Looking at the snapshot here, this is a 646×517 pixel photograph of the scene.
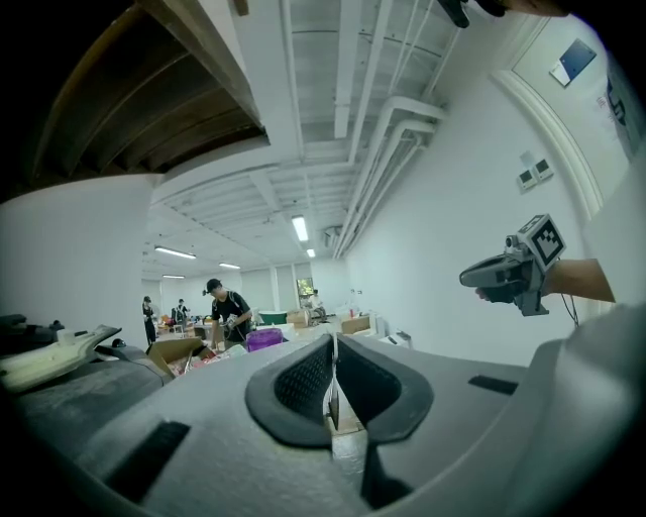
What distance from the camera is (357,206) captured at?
2.37 metres

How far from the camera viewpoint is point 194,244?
3.14 m

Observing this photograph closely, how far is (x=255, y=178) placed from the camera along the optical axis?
4.817 feet

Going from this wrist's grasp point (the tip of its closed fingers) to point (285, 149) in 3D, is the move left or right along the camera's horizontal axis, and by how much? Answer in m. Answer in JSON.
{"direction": "left", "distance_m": 0.392}

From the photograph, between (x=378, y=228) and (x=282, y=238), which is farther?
(x=282, y=238)

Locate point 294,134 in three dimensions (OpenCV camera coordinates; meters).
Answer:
(-0.277, -1.007, 1.020)

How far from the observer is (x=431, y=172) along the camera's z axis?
113.3 cm

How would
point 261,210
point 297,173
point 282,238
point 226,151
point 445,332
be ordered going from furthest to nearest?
point 282,238 > point 261,210 > point 297,173 > point 445,332 > point 226,151

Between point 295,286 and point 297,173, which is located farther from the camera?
point 295,286

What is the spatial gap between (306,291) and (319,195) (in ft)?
12.06

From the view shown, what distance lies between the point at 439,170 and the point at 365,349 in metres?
1.56

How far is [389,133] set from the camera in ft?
3.54

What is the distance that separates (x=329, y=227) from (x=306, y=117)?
2.79 metres

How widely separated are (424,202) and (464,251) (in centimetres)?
64.9

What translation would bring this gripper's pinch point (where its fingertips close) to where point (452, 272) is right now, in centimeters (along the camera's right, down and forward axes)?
(108.2, 6.3, 101.3)

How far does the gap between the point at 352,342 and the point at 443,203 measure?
1.50 meters

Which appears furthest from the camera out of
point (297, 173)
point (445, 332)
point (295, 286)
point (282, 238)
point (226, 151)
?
point (295, 286)

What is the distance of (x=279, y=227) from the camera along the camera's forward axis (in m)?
3.31

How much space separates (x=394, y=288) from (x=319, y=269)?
3.36m

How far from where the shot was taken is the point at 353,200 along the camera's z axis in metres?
2.03

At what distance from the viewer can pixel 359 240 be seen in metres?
3.73

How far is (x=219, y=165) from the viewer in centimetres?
110.6

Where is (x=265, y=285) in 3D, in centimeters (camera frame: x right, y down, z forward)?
(-228.5, 96.6, 530.4)

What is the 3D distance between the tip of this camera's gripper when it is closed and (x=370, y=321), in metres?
3.18

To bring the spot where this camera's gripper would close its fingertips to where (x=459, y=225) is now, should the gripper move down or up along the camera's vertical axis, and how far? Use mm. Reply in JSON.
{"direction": "up", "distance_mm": 317}

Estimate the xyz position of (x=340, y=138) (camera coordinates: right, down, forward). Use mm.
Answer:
(109, -1080, 1161)
